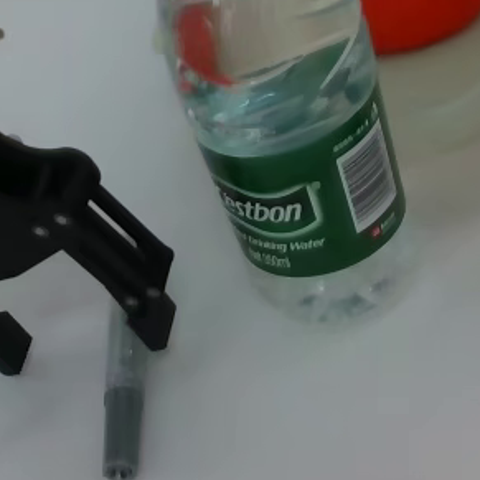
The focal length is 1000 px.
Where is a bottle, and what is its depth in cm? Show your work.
Location: (268, 47)
Opposite edges: (199, 138), (376, 86)
Apparent span = √((376 − 199)² + (138 − 86)²) = 184 px
Real span ≈ 5.3 cm
Distance = focal length × real span / apparent span = 1000 × 5.3 / 184 = 28.8 cm
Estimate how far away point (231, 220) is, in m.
0.328
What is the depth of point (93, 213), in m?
0.310
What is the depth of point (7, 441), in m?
0.358
